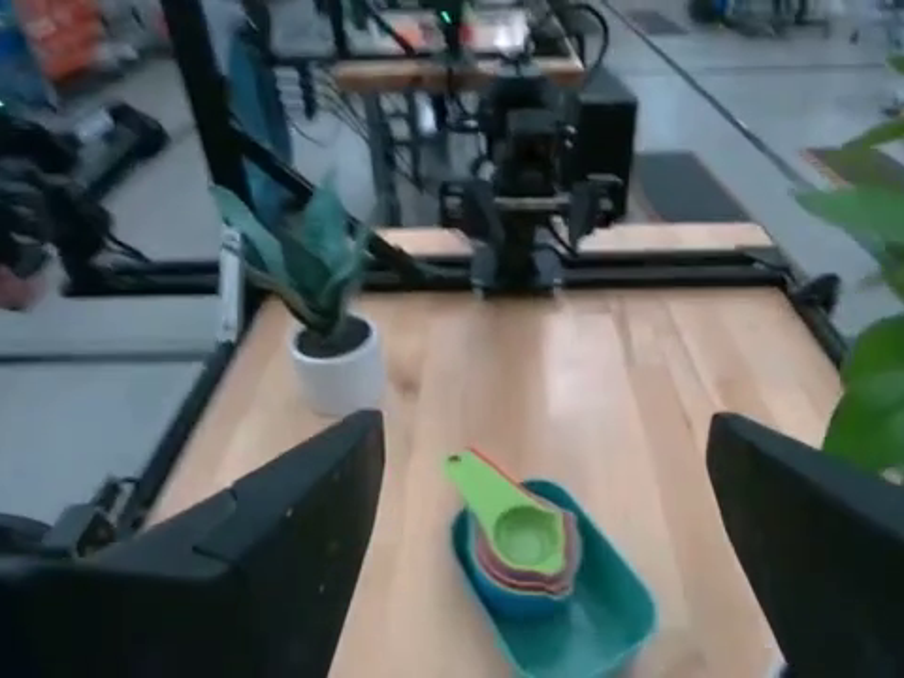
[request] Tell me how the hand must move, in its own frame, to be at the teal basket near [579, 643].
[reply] right by 5.1 centimeters, down by 31.0 centimeters, forward by 24.4 centimeters
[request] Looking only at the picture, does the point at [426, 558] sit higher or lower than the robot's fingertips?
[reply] lower
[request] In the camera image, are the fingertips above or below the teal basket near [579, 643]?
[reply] above
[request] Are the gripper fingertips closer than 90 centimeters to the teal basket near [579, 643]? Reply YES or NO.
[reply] YES
